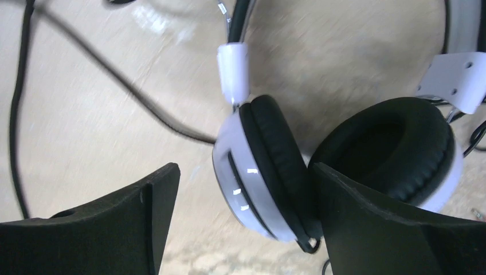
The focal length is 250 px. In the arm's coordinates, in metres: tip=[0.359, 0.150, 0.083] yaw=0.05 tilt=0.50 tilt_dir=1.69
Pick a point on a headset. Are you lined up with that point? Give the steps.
Headset: pixel (388, 138)
Spot straight below the gripper: (245, 166)
Offset right in the picture ≈ 0.085 m
Offset up in the picture ≈ 0.016 m
Picture right, in the arm's axes = (cos(yaw), sin(yaw)) = (cos(0.05), sin(0.05)) = (0.999, 0.050)
Picture up, in the arm's axes = (-sin(yaw), cos(yaw)) = (-0.050, 0.999)
Move = offset right × picture right + offset up × picture up = 0.085 × (0.999, 0.050) + 0.016 × (-0.050, 0.999) = (0.084, 0.020) m
New position = tip + move = (0.359, 0.150) + (0.084, 0.020) = (0.443, 0.170) m
Length of the move = √(0.084² + 0.020²) = 0.086 m
Lined up (within 0.02 m)? 0.086 ≥ 0.02, so no
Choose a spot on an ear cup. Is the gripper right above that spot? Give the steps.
Ear cup: pixel (402, 121)
Spot straight below the gripper: (245, 166)
Offset right in the picture ≈ 0.089 m
Offset up in the picture ≈ 0.028 m
Picture right, in the arm's axes = (cos(yaw), sin(yaw)) = (cos(0.05), sin(0.05)) = (0.999, 0.050)
Picture up, in the arm's axes = (-sin(yaw), cos(yaw)) = (-0.050, 0.999)
Move = offset right × picture right + offset up × picture up = 0.089 × (0.999, 0.050) + 0.028 × (-0.050, 0.999) = (0.088, 0.032) m
New position = tip + move = (0.359, 0.150) + (0.088, 0.032) = (0.447, 0.182) m
Length of the move = √(0.088² + 0.032²) = 0.094 m
Lined up (within 0.02 m)? 0.094 ≥ 0.02, so no
